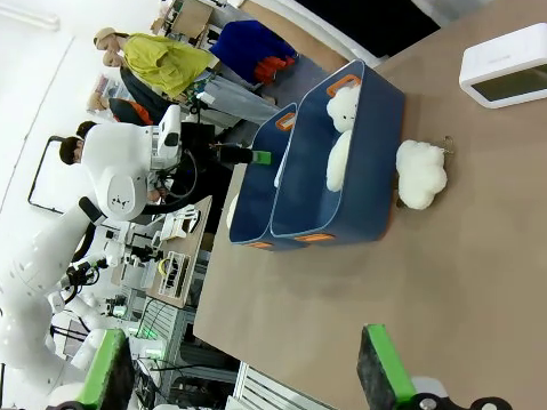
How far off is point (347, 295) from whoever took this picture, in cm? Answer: 60.9cm
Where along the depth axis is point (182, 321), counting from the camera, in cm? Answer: 204.9cm
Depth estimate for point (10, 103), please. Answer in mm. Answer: 4192mm
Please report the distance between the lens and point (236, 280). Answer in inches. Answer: 40.6in
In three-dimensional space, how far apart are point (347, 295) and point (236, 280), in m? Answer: 0.472m
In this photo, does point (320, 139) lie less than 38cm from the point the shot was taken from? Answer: No
